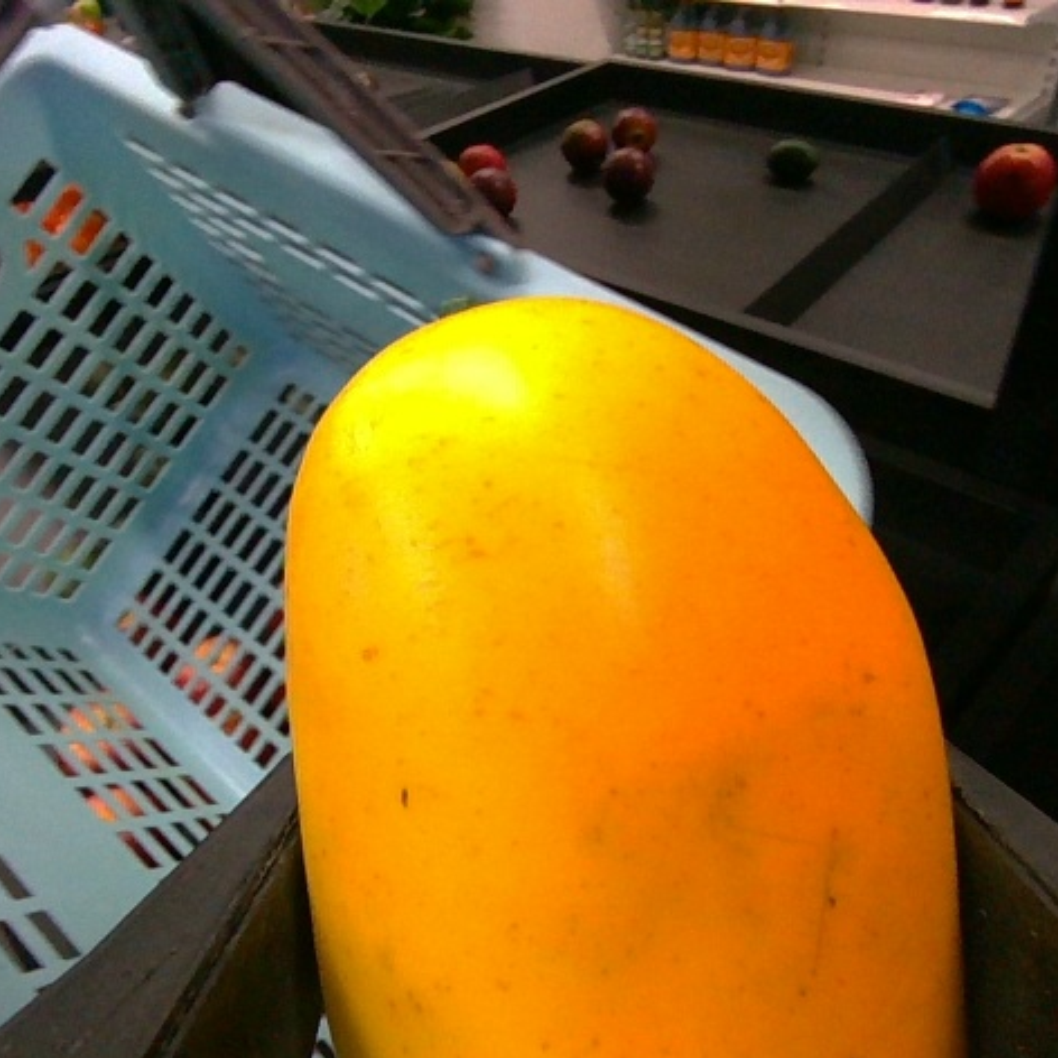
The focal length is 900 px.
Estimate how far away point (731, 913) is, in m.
0.065
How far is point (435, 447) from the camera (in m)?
0.073
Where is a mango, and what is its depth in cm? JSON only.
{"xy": [622, 756], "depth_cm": 6.5}
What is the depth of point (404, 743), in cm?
6.8
